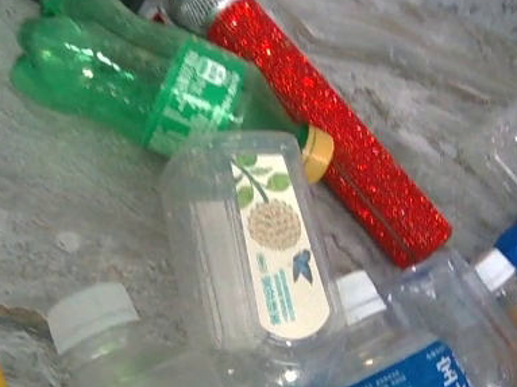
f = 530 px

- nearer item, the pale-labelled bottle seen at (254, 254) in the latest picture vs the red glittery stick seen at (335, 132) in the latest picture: The pale-labelled bottle.
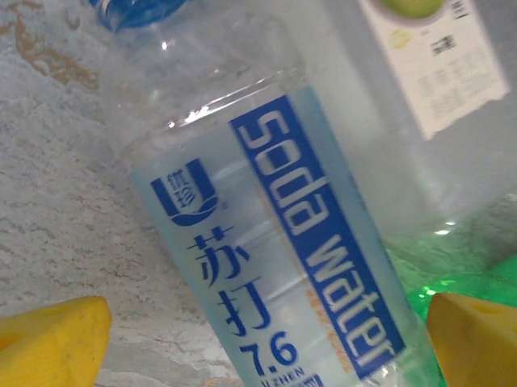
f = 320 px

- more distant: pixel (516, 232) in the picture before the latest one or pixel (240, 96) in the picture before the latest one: Pixel (516, 232) in the picture before the latest one.
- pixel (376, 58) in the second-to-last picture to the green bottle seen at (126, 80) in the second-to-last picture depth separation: 190 millimeters.
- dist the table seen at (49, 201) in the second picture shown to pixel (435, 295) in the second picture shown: 132 millimeters.
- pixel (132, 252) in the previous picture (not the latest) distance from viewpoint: 249 millimeters.
